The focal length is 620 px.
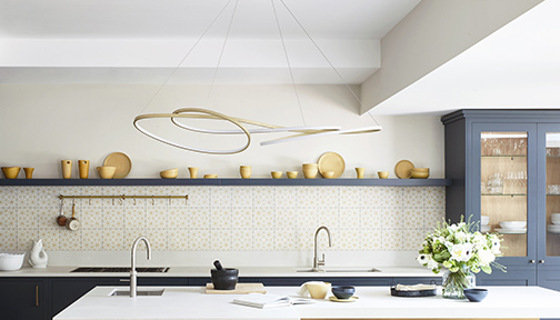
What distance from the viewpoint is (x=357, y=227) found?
19.2 ft

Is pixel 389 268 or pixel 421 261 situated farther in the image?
pixel 389 268

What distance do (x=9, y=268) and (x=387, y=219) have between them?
11.2 ft

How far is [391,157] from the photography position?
5951 millimetres

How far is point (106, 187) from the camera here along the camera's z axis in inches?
224

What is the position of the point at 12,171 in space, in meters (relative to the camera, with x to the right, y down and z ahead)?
(-2.40, 0.10, 5.47)

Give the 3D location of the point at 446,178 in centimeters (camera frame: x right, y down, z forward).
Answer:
(158, 18, 595)

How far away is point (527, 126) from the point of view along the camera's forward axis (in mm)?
5521

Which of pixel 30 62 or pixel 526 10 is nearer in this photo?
pixel 526 10

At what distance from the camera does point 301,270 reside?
18.1 feet

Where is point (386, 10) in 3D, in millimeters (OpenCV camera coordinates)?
(728, -1026, 4311)

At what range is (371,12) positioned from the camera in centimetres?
436

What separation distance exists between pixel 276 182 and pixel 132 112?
4.91ft

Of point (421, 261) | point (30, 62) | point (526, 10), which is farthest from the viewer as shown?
point (30, 62)

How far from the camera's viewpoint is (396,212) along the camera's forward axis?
5.89 meters

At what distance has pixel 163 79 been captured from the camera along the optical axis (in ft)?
18.1

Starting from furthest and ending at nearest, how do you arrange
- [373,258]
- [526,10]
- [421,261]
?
[373,258], [421,261], [526,10]

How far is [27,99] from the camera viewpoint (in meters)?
5.68

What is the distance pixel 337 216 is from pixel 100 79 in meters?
2.50

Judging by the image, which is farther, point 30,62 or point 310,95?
point 310,95

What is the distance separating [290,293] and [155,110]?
262cm

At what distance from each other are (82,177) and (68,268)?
0.83m

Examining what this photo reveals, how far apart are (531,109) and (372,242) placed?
1837mm
